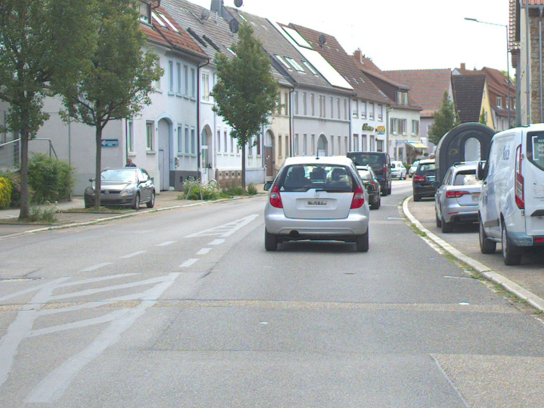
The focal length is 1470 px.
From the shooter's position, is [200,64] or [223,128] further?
[223,128]

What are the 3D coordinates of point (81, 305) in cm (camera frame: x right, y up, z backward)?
(-207, -109, -1596)

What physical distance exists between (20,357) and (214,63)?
64920 mm

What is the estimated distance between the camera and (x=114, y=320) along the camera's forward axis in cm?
1404

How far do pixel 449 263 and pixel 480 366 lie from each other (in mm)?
11867

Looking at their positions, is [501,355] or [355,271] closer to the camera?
[501,355]

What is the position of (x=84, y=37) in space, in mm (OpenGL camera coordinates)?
(-4944, 4353, -38767)

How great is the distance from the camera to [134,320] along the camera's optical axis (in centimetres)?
1400

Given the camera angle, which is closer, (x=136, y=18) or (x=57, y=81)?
(x=57, y=81)

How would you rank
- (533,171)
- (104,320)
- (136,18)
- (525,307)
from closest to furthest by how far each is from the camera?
(104,320) < (525,307) < (533,171) < (136,18)

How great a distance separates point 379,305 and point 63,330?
4.11 m

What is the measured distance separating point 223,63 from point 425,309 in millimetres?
62684

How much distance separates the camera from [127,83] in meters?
45.6

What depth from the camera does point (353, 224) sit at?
2366 centimetres

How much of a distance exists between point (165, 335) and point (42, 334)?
3.56ft

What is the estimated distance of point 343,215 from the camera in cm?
2374

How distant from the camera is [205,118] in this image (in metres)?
74.1

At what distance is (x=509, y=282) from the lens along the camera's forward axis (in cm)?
1874

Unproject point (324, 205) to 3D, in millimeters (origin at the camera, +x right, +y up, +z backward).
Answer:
(855, -27, -23667)

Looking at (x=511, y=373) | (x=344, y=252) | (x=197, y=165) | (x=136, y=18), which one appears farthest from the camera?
(x=197, y=165)

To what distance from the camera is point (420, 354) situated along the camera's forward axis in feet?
38.5

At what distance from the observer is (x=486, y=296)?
17.3m

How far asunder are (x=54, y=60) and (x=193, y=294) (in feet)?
76.6
